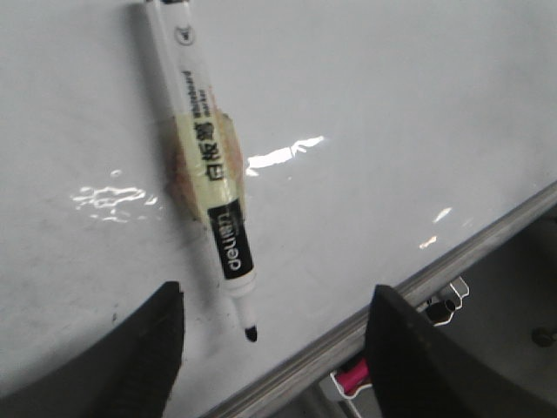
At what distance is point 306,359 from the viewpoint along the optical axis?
8.73 inches

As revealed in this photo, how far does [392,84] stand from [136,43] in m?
0.15

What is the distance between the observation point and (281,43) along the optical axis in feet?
0.65

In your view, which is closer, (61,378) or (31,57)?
(61,378)

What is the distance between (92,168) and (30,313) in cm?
5.3

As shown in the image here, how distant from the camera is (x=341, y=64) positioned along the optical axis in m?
0.22

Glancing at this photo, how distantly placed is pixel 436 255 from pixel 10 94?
0.839 feet

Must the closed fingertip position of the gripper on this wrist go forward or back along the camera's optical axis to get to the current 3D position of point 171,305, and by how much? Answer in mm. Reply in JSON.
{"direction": "back", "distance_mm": 19}

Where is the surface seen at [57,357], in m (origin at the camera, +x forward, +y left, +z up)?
(0.154, 0.078, -0.059)

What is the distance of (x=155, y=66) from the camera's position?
0.544 feet

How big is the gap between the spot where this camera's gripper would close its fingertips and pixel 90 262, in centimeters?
8.0

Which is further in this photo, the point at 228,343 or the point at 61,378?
the point at 228,343

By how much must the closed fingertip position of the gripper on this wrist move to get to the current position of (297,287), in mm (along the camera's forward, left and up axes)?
(101, -10, -16)

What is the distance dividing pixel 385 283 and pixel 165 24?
19.0cm

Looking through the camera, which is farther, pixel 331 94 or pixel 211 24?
pixel 331 94

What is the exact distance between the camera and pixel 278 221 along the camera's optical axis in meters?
0.21

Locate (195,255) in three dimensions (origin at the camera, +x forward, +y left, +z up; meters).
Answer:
(0.183, 0.036, -0.027)

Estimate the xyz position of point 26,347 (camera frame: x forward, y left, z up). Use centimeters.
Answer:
(14.8, 8.6, -5.3)

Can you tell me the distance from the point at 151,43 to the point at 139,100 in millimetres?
22

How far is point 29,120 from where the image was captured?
142 millimetres

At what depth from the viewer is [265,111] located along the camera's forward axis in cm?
19.7

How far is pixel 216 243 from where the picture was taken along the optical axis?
6.22 inches

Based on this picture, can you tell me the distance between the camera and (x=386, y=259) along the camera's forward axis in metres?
0.26

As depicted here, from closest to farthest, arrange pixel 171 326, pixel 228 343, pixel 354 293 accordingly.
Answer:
pixel 171 326 < pixel 228 343 < pixel 354 293

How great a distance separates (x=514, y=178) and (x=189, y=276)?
0.957ft

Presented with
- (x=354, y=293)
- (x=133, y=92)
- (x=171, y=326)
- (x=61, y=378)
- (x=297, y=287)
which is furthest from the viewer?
(x=354, y=293)

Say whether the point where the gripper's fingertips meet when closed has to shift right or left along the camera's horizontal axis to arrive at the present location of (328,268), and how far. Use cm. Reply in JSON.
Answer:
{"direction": "right", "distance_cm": 2.7}
